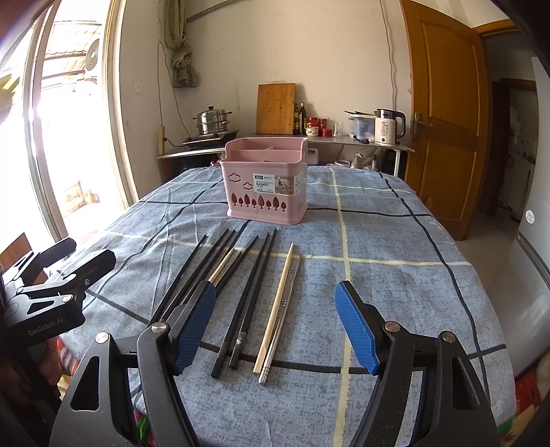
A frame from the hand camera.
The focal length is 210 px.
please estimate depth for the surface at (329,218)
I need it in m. Somewhere near 0.38 m.
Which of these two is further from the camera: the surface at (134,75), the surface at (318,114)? The surface at (318,114) is more distant.
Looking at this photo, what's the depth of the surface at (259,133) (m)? 1.59 m or so.
